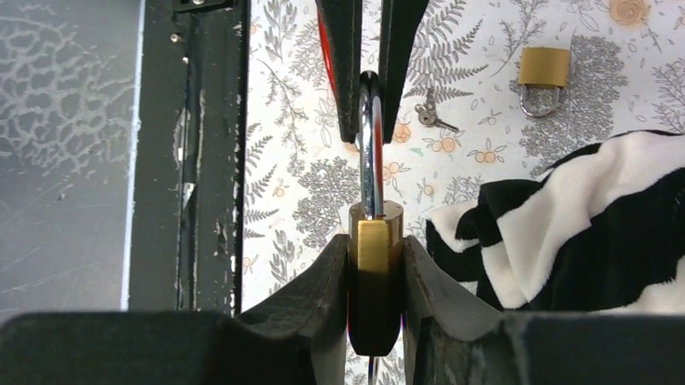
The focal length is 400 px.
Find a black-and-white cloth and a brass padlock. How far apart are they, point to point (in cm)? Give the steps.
Black-and-white cloth: pixel (631, 235), depth ≈ 23.0 cm
Brass padlock: pixel (376, 302), depth ≈ 11.3 cm
Difference across the image ≈ 14.7 cm
Depth difference = 23.0 - 11.3 = 11.7 cm
Distance = √(difference across the image² + depth difference²) = √(14.7² + 11.7²) = 18.8 cm
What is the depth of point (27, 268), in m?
0.437
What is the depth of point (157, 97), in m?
0.424
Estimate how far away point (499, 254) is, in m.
0.278
